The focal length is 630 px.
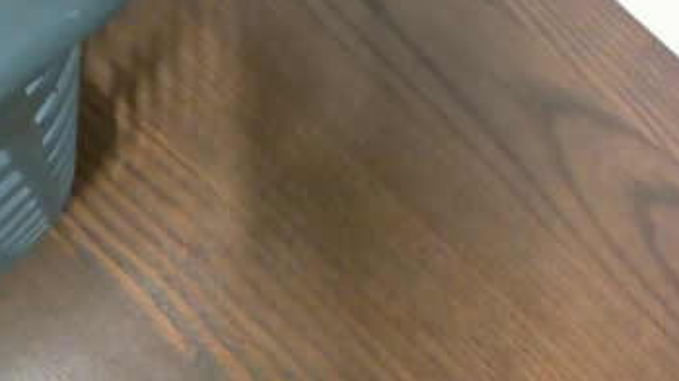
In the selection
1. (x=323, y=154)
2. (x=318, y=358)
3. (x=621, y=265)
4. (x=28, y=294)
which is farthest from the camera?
(x=621, y=265)

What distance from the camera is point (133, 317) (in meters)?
0.312

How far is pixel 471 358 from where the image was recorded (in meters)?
0.361

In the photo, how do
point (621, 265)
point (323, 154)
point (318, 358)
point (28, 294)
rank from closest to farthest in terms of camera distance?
1. point (28, 294)
2. point (318, 358)
3. point (323, 154)
4. point (621, 265)

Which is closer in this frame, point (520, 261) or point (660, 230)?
point (520, 261)

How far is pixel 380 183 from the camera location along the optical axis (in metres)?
0.368

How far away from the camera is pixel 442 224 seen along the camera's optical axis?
0.374m

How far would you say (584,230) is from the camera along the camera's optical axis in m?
0.400

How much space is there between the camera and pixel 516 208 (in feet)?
1.278

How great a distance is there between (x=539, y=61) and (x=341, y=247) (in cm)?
17.9

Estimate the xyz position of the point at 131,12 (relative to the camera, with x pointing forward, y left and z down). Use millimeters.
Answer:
(347, 117, -100)

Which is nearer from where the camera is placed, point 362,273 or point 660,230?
point 362,273

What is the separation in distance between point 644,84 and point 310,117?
0.227 metres

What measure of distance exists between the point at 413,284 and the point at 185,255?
0.420ft

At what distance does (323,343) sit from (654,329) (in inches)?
8.11

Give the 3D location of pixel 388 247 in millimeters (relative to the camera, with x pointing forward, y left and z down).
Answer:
(361, -26, 33)

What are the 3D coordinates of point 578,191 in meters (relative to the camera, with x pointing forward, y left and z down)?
(0.405, -0.144, 0.001)

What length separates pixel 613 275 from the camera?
39.9 cm

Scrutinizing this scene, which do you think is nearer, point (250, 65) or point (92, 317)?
point (92, 317)

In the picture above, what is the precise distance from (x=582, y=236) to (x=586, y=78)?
0.102 m

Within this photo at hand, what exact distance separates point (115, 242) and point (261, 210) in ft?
0.261

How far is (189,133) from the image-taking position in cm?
34.2

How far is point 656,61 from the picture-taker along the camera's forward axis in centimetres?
44.3
